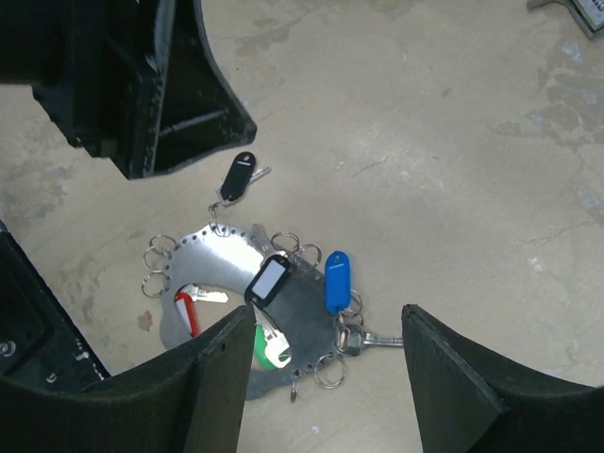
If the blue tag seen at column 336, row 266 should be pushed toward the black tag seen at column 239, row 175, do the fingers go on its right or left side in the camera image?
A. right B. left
A.
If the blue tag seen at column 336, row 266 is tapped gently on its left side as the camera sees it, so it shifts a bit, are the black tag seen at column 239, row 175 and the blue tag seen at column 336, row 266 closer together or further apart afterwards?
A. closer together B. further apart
B.
